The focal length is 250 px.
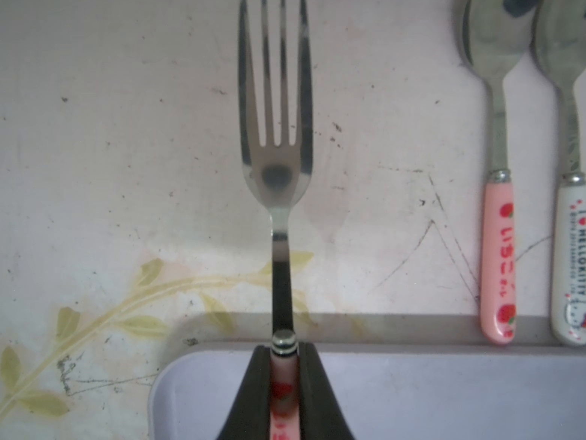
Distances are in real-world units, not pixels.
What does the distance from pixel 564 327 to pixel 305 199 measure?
0.154 meters

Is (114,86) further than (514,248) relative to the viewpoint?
No

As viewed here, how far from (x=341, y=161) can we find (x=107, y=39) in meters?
0.126

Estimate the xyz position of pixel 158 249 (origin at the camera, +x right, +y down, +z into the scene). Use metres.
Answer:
(-0.073, 0.015, 0.135)

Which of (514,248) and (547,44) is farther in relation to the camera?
(514,248)

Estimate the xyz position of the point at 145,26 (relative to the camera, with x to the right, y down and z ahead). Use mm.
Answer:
(-71, -86, 117)

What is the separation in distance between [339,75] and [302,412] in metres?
0.128

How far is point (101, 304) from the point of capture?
13.9cm

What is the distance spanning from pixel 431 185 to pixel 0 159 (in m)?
0.223

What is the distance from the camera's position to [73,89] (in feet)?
0.395

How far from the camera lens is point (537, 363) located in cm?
15.1

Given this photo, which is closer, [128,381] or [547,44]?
[547,44]

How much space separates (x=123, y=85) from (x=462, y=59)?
0.543 feet

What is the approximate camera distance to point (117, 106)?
122 millimetres

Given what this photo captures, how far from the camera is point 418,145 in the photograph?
130 millimetres

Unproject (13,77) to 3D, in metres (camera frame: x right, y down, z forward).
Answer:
(-0.138, -0.066, 0.118)

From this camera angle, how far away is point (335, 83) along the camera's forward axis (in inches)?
4.87

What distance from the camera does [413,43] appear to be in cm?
12.2

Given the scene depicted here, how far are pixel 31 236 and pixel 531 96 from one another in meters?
0.267

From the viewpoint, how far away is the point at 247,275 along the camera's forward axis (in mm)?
138

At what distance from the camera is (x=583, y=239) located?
13.1 cm
